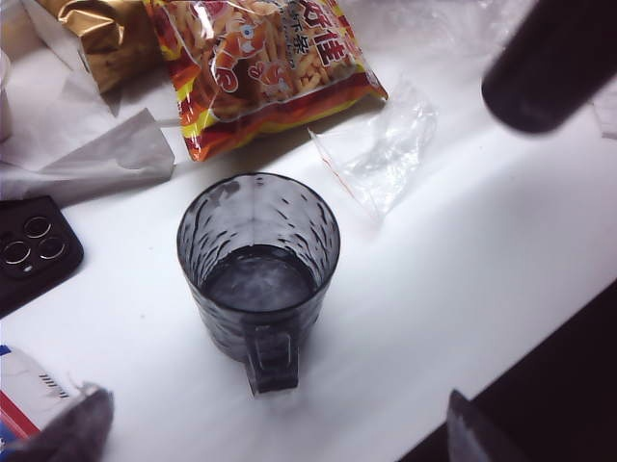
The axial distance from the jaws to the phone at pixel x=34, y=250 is 6.8 inches.
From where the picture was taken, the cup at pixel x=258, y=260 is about 11.5 inches away.
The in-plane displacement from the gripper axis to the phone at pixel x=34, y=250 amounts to 6.8 inches to the left and 2.6 inches down.
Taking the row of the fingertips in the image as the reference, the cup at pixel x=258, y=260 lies above it.
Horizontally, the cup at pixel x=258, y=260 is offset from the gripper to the left.
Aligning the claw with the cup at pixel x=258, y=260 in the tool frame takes 1.2 inches to the left and 3.1 inches down.
